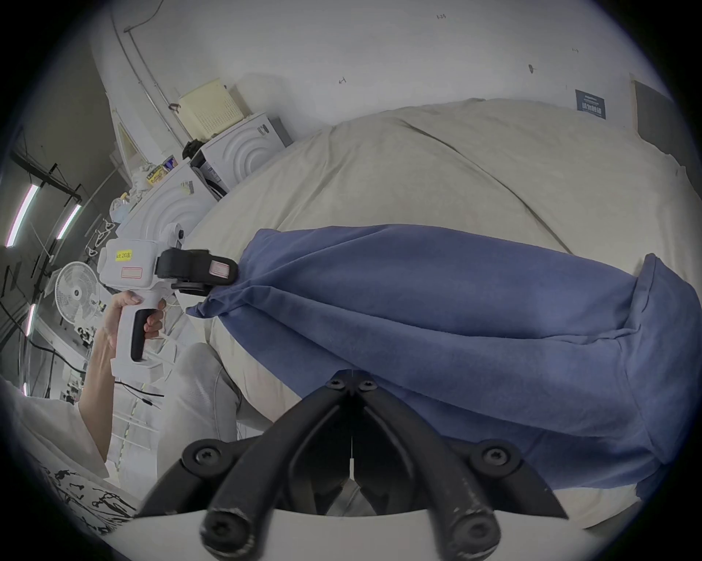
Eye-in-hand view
[request] Which of the spot at pixel [299, 119] and the spot at pixel [420, 220] is at the greater distance from the camera?
[reply] spot at pixel [299, 119]
[request] Is the spot at pixel [421, 293] or is the spot at pixel [403, 161] the farther one from the camera?
[reply] spot at pixel [403, 161]
[request] Estimate, in the real 3D scene, the distance from the spot at pixel [299, 119] to the spot at pixel [382, 125]. Answer in cm. Just the number.
[reply] 99.9
[request] What distance is the spot at pixel [422, 300] from the camera at (cm)? Just the number.
[reply] 14.6
